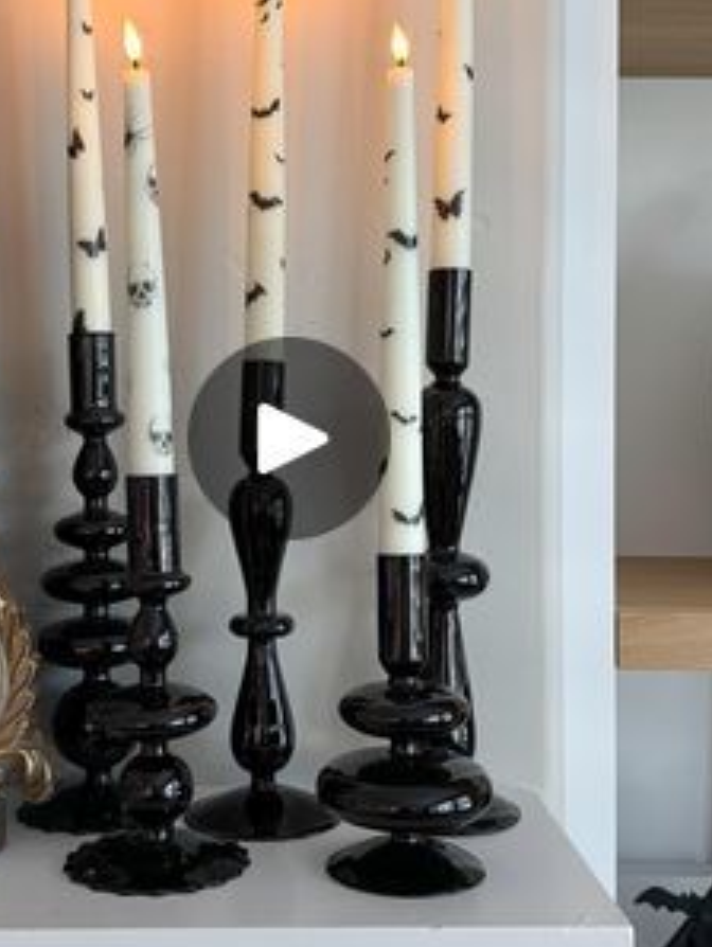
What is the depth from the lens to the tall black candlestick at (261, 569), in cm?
68.5
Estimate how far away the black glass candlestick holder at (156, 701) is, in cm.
62.8
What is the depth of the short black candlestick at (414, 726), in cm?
61.1
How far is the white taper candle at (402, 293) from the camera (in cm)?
61.1
